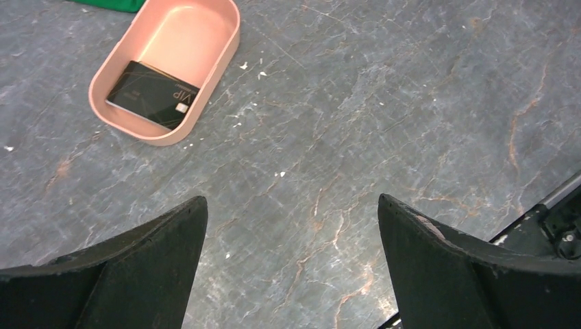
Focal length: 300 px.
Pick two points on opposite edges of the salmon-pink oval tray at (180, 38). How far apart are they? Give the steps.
True span ≈ 10.6 cm
Edge pixels: (123, 36), (214, 87)
Span in the image = sqrt((214 - 123)^2 + (87 - 36)^2) = 104 px
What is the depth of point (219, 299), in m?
0.317
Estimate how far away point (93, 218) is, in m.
0.311
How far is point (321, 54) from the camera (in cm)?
38.9
